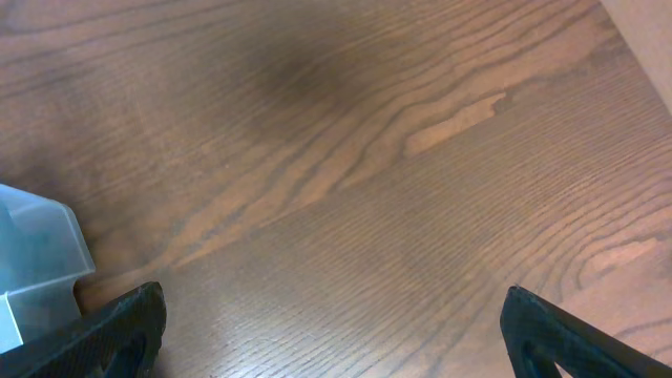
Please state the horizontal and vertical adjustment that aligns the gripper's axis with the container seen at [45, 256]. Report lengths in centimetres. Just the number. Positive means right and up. [-20.1, -7.1]
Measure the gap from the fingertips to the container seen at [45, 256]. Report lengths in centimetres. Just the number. 24.5
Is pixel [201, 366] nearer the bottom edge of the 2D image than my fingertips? yes
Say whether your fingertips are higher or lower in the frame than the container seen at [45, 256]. lower
